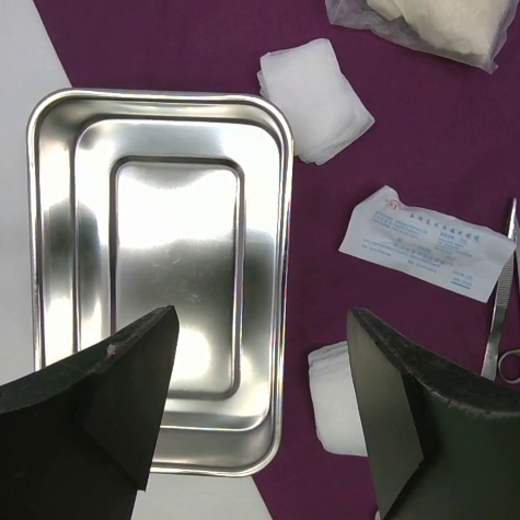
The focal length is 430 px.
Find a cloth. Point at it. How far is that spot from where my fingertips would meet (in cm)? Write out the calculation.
Where the fingertips would meet: at (261, 315), depth ≈ 14.9 cm
Cloth: at (338, 427), depth ≈ 30.4 cm
Ahead = object depth - fingertip depth = 30.4 - 14.9 = 15.5 cm
Right of the fingertips ≈ 4.9 cm
Down from the fingertips ≈ 9.7 cm
Straight-line distance = sqrt(ahead^2 + right^2 + down^2) = sqrt(15.5^2 + 4.9^2 + 9.7^2) = 18.9 cm
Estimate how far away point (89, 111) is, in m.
0.264
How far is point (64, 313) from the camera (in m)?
0.293
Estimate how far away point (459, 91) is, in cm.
28.7
